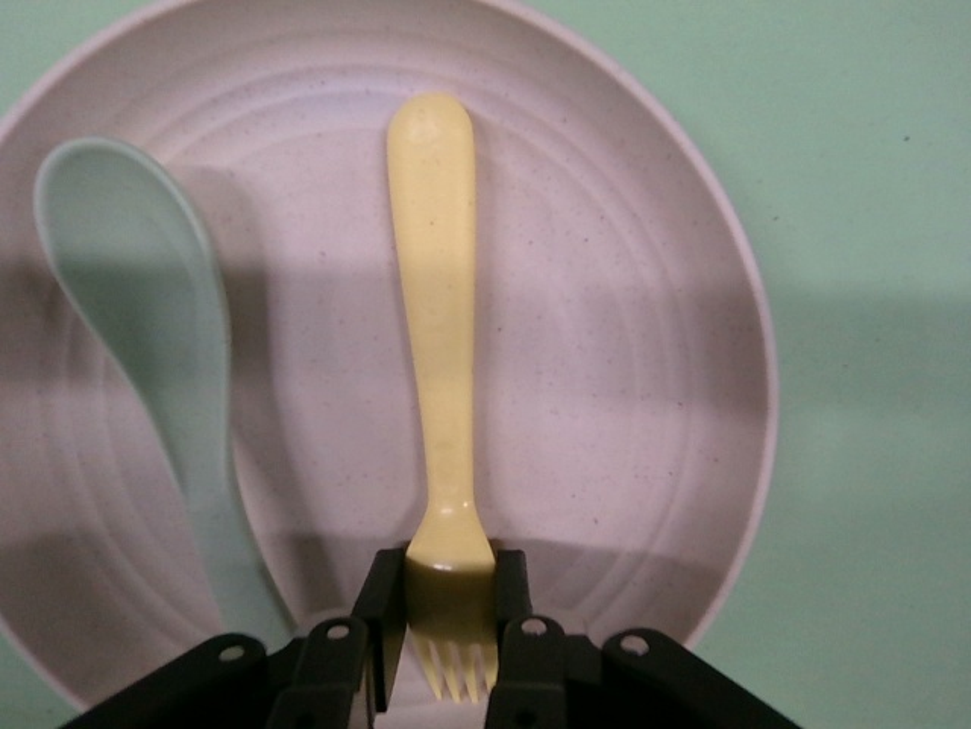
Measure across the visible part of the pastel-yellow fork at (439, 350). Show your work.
True span ≈ 15.2 cm
Endpoints: (428, 93), (456, 700)
Span in the image = √((456 - 428)² + (700 - 93)²) = 608 px
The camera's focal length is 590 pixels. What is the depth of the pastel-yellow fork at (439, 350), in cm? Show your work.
Distance from the camera = focal length · true span / span in the image = 590 · 15.2 / 608 = 14.8 cm
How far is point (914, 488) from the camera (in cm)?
16.6
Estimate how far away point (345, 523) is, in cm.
16.2
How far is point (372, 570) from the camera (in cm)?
14.8
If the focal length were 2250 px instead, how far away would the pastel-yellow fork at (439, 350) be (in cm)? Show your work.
Distance from the camera = focal length · true span / span in the image = 2250 · 15.2 / 608 = 56.2 cm
